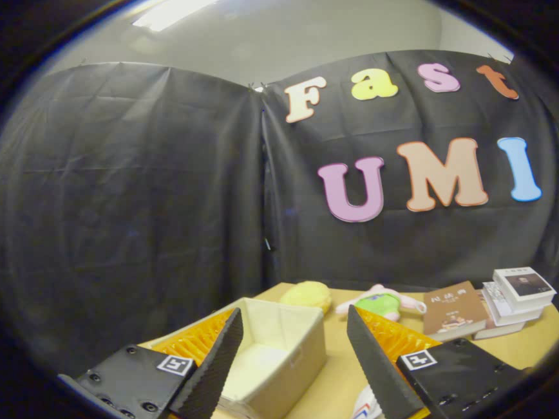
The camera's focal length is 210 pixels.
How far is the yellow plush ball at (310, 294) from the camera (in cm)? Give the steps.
Real size: about 13.8 cm
Endpoints: (288, 289), (331, 300)
Size in the image = sqrt((331 - 288)^2 + (300 - 289)^2) = 44 px
Depth = focal length * real size / size in the image = 210 * 13.8 / 44 = 65.9 cm
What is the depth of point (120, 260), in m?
0.569
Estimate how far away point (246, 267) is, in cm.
105.8
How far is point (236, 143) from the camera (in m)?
1.098
